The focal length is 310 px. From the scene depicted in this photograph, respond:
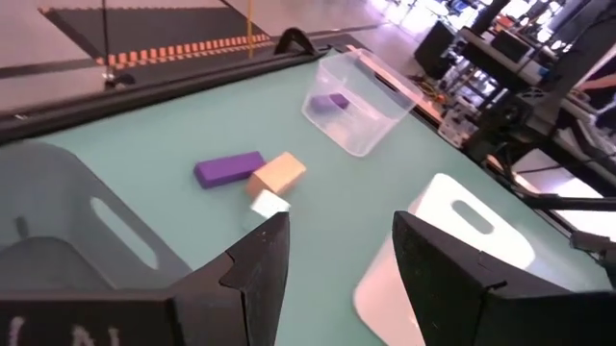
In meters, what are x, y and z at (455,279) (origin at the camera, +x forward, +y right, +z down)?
(0.066, 0.031, 0.022)

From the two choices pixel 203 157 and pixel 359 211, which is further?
pixel 359 211

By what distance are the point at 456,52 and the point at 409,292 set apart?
116.7cm

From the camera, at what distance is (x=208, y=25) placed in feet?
7.653

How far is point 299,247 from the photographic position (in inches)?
12.31

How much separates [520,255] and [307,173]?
0.264 m

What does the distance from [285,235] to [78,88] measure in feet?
5.758

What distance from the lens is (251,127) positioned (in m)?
0.400

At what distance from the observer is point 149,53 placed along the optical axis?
1.803 m

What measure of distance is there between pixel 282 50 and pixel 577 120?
0.887 metres

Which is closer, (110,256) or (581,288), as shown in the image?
(110,256)

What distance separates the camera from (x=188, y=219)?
27.7 centimetres

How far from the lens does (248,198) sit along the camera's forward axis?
32.3 centimetres

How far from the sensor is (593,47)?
48.7 cm

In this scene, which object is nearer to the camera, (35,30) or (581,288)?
(581,288)

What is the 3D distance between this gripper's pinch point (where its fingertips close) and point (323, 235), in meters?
0.231

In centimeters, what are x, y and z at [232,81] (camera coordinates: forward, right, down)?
(44.3, -11.1, -13.5)

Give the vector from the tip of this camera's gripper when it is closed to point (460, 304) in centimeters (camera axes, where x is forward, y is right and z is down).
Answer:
(-4.5, 2.1, 0.8)

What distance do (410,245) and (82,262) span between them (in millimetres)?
230

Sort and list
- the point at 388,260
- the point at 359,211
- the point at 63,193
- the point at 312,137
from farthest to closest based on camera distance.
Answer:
the point at 312,137, the point at 359,211, the point at 388,260, the point at 63,193

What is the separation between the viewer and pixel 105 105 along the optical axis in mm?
298

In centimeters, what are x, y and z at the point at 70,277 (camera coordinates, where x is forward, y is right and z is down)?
(20.8, -16.2, 6.8)

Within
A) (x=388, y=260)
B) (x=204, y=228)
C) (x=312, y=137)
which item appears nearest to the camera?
(x=388, y=260)

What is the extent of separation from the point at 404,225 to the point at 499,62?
108.1cm

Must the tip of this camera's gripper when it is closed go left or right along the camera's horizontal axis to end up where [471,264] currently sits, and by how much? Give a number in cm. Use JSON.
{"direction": "right", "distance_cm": 2.5}

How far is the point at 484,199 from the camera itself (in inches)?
21.56

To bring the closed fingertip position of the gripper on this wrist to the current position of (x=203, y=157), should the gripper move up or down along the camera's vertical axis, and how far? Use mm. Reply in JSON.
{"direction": "up", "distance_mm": 39}
